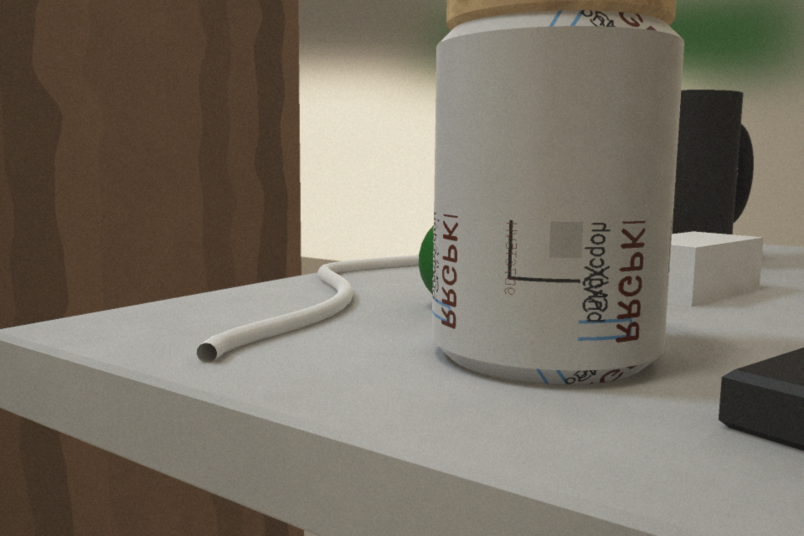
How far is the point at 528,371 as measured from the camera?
0.694ft

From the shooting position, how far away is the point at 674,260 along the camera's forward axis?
0.336 meters

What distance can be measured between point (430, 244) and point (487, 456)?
15.5 cm

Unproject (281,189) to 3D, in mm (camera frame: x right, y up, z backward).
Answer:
(-142, 92, -862)

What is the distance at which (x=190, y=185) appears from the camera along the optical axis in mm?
754

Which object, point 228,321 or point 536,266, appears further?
point 228,321

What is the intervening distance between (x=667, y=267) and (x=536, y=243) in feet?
0.155

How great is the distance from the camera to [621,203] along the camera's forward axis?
0.203m

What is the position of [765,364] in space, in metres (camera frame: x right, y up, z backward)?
(0.091, -0.024, -0.184)

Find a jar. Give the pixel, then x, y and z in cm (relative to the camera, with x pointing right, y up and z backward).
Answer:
[554, 186], at (4.2, 2.2, -20.1)

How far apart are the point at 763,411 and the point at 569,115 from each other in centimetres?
8.9

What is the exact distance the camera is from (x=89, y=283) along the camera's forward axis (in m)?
0.672

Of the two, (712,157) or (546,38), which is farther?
(712,157)

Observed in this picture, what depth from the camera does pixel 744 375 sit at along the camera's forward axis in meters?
0.176

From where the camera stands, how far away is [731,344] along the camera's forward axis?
0.866 feet

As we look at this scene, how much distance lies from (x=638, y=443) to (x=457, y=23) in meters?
0.132

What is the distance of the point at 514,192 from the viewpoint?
0.672 ft

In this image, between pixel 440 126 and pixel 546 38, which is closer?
pixel 546 38
